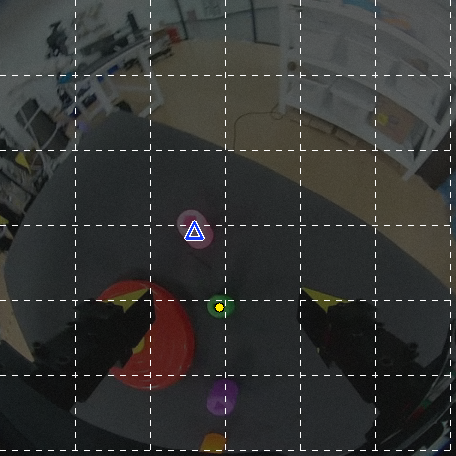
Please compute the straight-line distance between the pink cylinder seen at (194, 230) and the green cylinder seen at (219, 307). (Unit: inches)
3.8 inches

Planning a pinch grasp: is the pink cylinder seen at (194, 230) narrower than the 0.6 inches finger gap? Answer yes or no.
No

